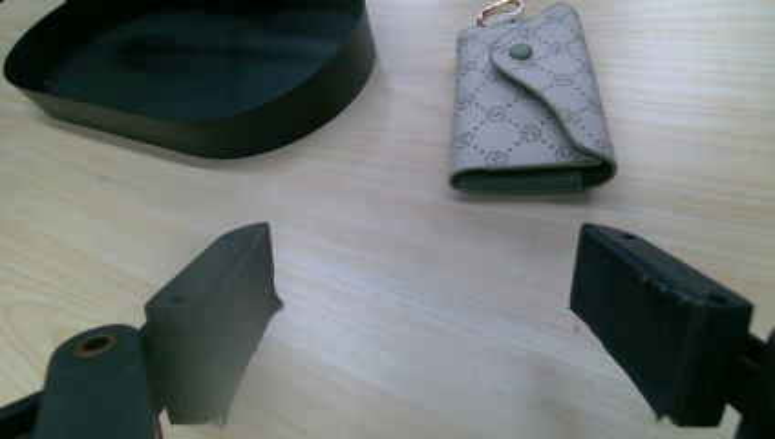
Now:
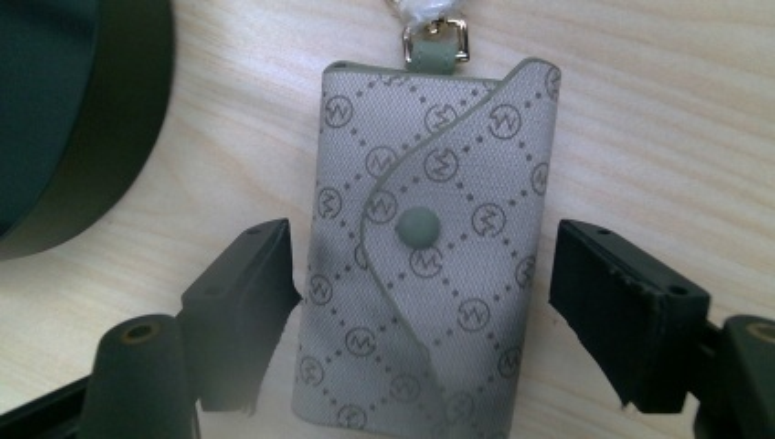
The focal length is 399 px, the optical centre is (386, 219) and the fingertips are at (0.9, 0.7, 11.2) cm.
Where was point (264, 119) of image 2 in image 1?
[423, 77]
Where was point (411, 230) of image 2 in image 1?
[517, 50]
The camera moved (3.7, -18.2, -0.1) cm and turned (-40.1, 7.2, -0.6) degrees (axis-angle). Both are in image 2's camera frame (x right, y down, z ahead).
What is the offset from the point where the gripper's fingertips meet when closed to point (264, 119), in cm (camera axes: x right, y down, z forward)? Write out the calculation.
Same point in image 1: (423, 77)
Lens distortion: small
Corrected for the turn = (423, 77) rotated by (40.1, -7.2, 0.6) degrees = (385, -459)
Disparity in y = -459 − 119 = -578 px
Pixels from centre = -459 − 219 = -678 px
Depth = (focal length × move down − pixels from centre × move ahead) / disparity = (399 × (-18.2) − (-678) × (-0.1)) / (-578) = (-7261.8 − 67.8) / (-578) = -7329.6 / (-578) = 12.7 cm
Right of the camera = (x − centre x) × depth / focal length = (264 − 386) × 12.7 / 399 = -3.9 cm
Down from the camera = (y − centre y) × depth / focal length = (119 − 219) × 12.7 / 399 = -3.2 cm
Offset = (right, down, depth) − fingertips = (-3.9, -3.2, 12.7) − (0.9, 0.7, 11.2) = (-4.8, -3.9, 1.5) cm
Between the fingers? no
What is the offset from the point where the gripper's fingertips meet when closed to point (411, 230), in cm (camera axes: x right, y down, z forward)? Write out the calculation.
Same point in image 1: (517, 50)
Lens distortion: small
Corrected for the turn = (517, 50) rotated by (40.1, -7.2, 0.6) degrees = (565, -524)
Disparity in y = -524 − 230 = -754 px
Pixels from centre = -524 − 219 = -743 px
Depth = (focal length × move down − pixels from centre × move ahead) / disparity = (399 × (-18.2) − (-743) × (-0.1)) / (-754) = (-7261.8 − 74.3) / (-754) = -7336.1 / (-754) = 9.7 cm
Right of the camera = (x − centre x) × depth / focal length = (411 − 386) × 9.7 / 399 = 0.6 cm
Down from the camera = (y − centre y) × depth / focal length = (230 − 219) × 9.7 / 399 = 0.3 cm
Offset = (right, down, depth) − fingertips = (0.6, 0.3, 9.7) − (0.9, 0.7, 11.2) = (-0.3, -0.4, -1.5) cm
Between the fingers? yes
